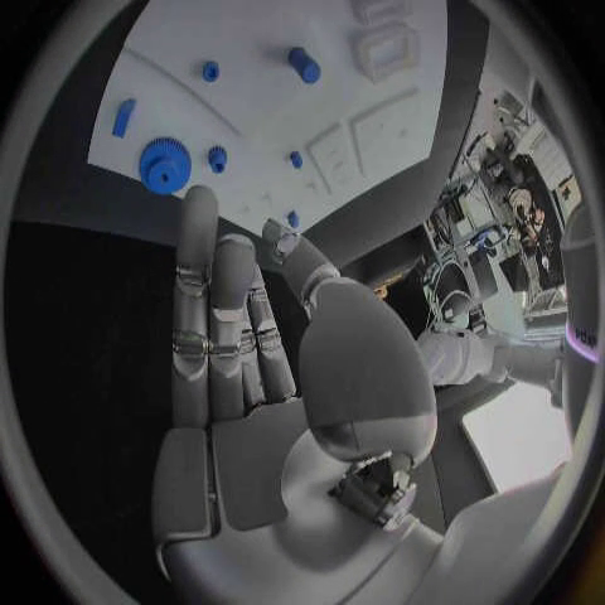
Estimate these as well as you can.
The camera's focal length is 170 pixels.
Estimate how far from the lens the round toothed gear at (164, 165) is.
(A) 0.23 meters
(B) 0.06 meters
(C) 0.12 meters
C
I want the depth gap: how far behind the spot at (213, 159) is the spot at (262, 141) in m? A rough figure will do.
0.02 meters.
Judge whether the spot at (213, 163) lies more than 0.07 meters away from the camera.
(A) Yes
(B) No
A
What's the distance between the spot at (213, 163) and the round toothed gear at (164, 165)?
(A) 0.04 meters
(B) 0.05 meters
B
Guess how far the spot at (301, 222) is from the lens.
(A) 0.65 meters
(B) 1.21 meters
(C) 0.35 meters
C
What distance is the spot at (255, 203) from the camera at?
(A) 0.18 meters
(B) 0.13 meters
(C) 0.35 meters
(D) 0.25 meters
D
